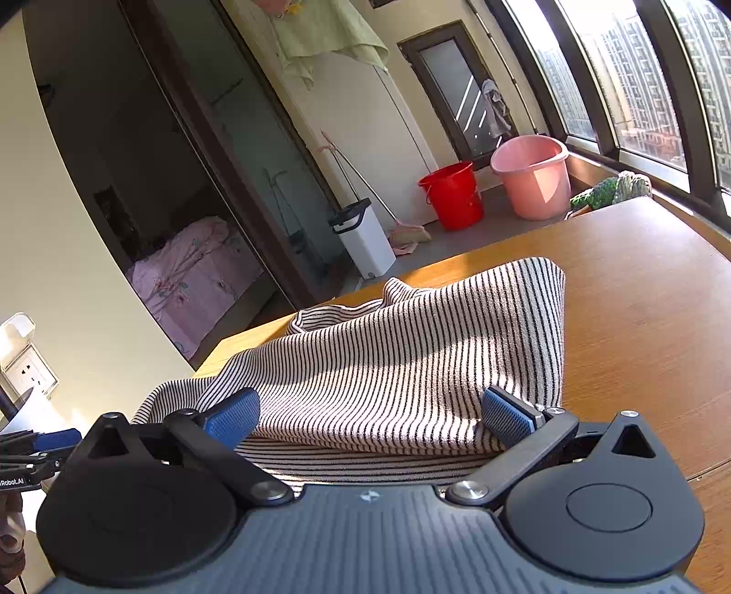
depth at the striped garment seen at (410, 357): 208 millimetres
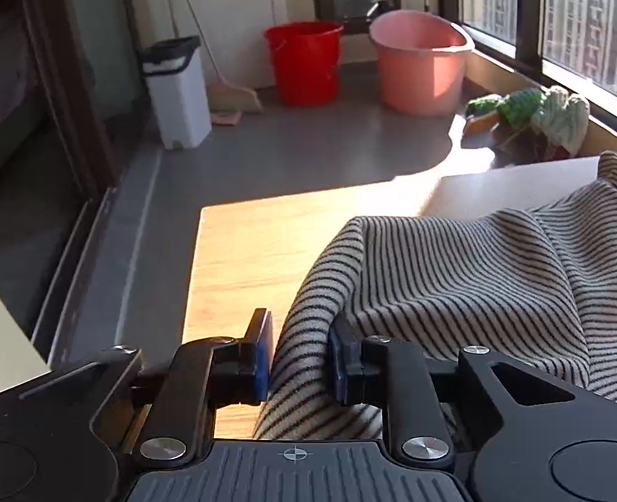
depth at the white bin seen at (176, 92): 1443 millimetres
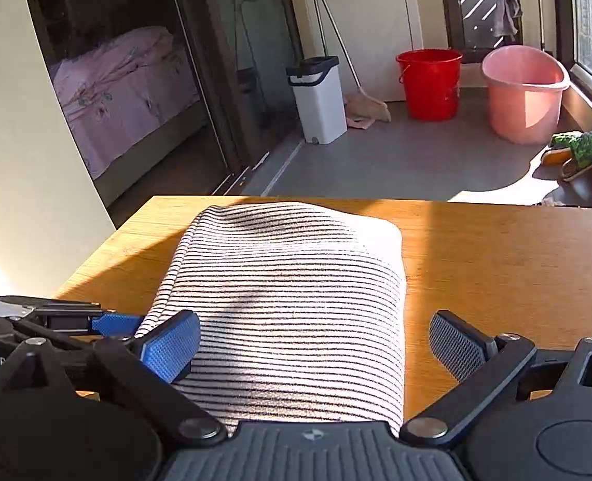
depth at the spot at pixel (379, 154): 1619 millimetres
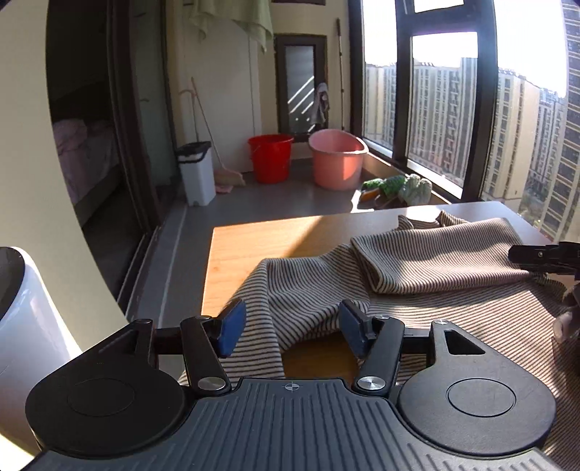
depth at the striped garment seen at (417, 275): 270 millimetres
